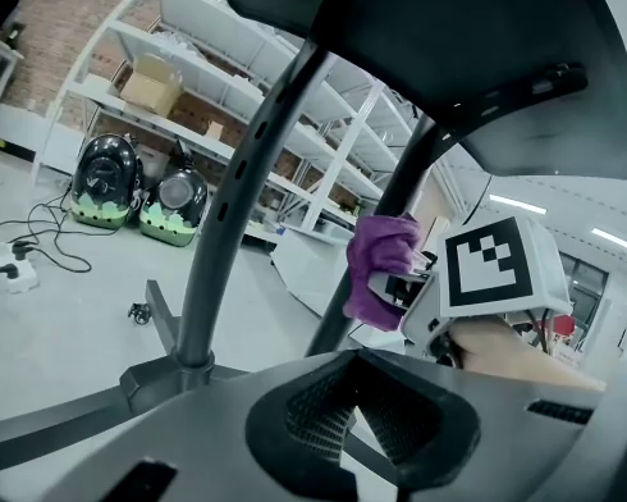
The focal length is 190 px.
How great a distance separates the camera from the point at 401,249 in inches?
8.68

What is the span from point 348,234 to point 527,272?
74.33 inches

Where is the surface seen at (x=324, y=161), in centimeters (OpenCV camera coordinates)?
(9.1, -90.7, 188.2)

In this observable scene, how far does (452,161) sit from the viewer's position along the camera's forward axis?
127.13 inches

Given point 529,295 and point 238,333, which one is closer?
point 529,295

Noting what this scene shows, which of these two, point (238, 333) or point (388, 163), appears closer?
point (238, 333)

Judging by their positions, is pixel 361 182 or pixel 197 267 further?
pixel 361 182

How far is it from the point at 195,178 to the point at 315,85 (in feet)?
3.351

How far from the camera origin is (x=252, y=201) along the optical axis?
23.0cm

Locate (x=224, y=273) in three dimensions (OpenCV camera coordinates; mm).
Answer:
(-114, 28, 242)

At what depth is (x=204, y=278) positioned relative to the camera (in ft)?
0.758

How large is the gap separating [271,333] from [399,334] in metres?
0.558

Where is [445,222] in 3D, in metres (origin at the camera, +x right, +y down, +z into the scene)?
(3.242, -0.752, 4.060)

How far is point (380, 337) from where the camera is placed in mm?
670

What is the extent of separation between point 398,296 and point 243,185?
20.4cm

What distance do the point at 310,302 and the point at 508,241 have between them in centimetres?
90.7

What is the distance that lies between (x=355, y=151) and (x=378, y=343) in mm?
2323

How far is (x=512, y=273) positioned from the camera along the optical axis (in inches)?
2.82

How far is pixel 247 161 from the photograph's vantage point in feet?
0.684

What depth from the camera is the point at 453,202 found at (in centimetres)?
429.1

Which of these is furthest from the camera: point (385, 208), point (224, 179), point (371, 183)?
point (371, 183)

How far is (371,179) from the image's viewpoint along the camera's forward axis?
262.4cm

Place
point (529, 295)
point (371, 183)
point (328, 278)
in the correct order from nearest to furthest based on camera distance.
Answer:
point (529, 295), point (328, 278), point (371, 183)
